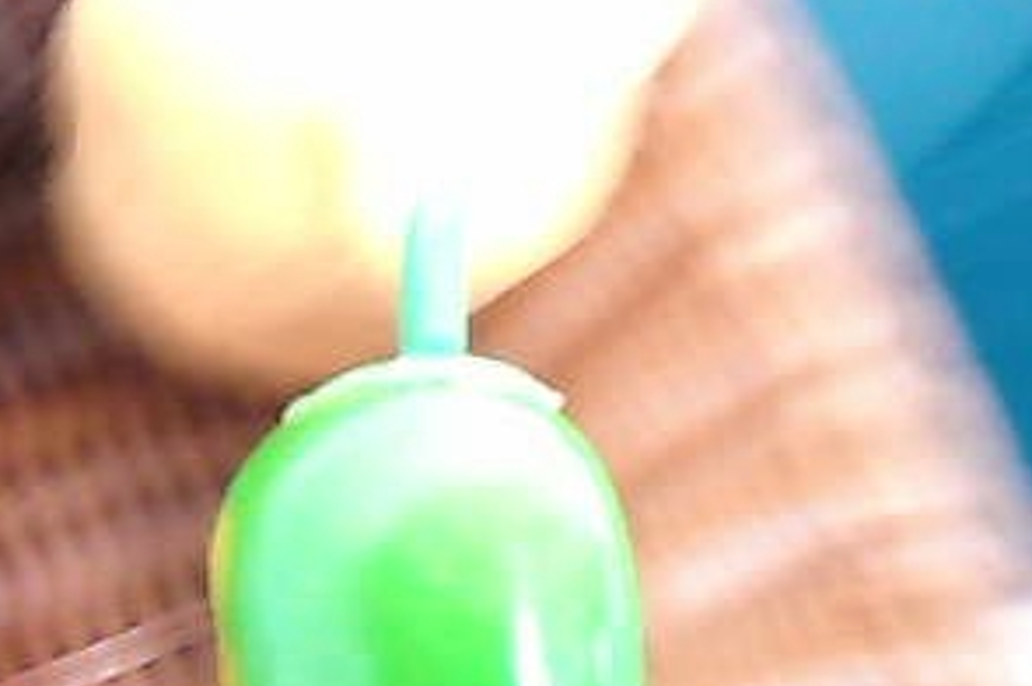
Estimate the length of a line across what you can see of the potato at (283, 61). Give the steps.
True span ≈ 7.7 cm
Opposite edges: (54, 61), (662, 61)
Span in the image = 662 - 54 = 608 px
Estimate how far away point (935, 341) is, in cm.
27.6
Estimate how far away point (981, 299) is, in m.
0.279
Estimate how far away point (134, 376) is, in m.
0.250
